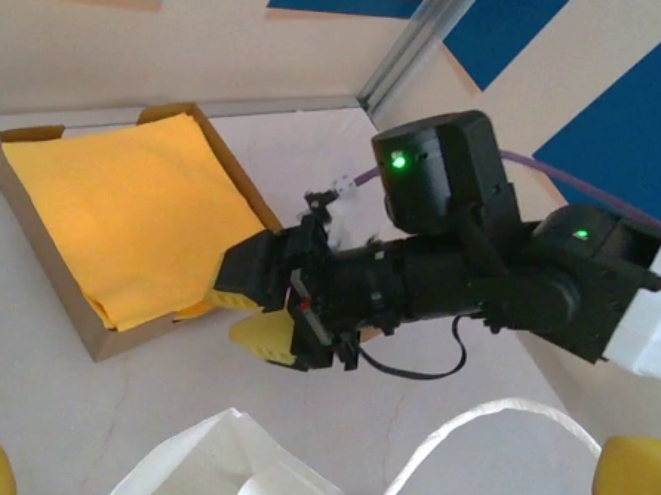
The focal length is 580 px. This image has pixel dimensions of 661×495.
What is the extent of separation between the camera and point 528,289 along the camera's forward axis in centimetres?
31.4

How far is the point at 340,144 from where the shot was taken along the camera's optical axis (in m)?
0.80

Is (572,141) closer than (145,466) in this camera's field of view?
No

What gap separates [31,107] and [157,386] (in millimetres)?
330

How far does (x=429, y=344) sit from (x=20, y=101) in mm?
512

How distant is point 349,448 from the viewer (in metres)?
0.54

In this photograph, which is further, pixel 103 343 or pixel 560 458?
pixel 560 458

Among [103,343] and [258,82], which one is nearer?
[103,343]

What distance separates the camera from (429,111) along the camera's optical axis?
2.861 feet

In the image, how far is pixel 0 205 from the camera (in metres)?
0.50

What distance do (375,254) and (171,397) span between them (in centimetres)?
22.7

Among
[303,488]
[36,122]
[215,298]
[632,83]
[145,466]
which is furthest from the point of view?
[632,83]

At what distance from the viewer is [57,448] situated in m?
0.42

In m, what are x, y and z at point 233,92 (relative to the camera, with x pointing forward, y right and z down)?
(0.753, -0.127, -0.201)

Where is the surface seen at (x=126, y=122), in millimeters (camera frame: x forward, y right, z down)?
(650, -232, -143)

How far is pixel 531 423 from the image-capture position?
2.247 feet

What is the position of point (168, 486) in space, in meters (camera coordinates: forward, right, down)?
(0.298, -0.085, 0.126)

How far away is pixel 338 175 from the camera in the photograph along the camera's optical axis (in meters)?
0.76

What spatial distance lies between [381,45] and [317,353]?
568 mm

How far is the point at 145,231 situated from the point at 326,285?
8.16 inches

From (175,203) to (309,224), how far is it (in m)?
0.20

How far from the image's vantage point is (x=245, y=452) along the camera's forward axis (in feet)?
0.77

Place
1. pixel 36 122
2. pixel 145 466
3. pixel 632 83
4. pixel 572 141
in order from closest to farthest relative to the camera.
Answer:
1. pixel 145 466
2. pixel 36 122
3. pixel 632 83
4. pixel 572 141
